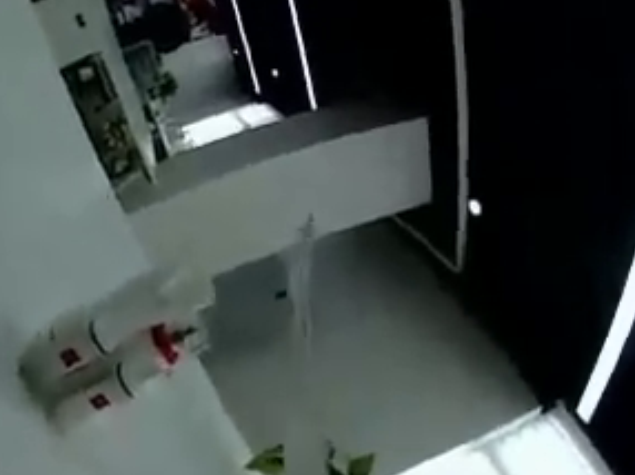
- distance camera to the spot at pixel column 625, row 254: 2.2 m.
- 3D distance between the spot at pixel column 451, row 358 and the spot at pixel column 360, row 411: 0.8 m.
- the spot at pixel column 207, row 385 depth value: 1.4 m.
